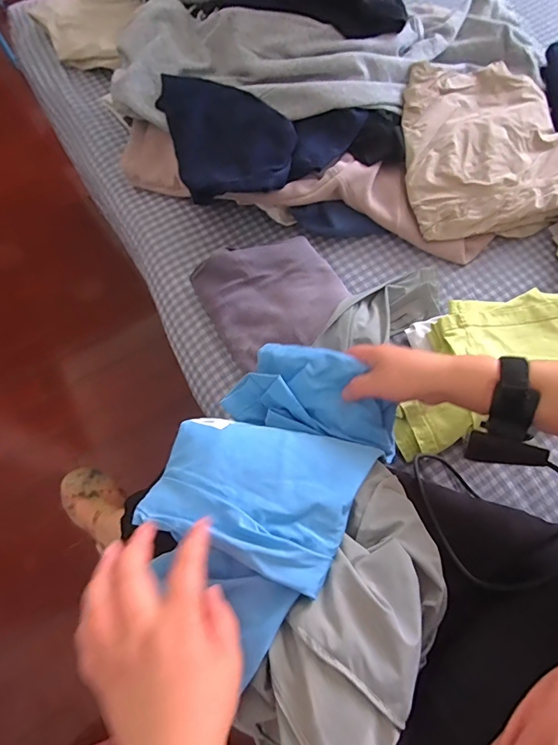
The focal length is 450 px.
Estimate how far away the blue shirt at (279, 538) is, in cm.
43.1
